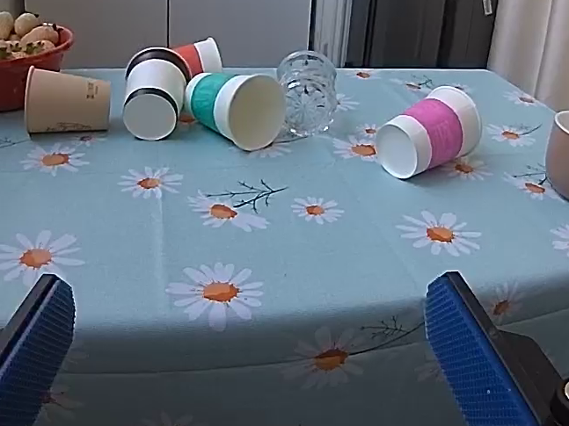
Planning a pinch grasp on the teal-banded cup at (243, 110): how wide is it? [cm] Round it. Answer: Roughly 7 centimeters.
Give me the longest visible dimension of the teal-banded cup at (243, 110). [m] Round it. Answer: Roughly 0.09 meters.
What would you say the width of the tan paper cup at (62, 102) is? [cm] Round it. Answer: Roughly 6 centimeters.
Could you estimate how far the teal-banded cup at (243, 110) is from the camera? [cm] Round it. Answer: Roughly 51 centimeters.
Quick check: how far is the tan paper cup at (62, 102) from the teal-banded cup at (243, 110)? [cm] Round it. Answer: Roughly 18 centimeters.
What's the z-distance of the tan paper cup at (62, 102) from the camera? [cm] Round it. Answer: Roughly 51 centimeters.
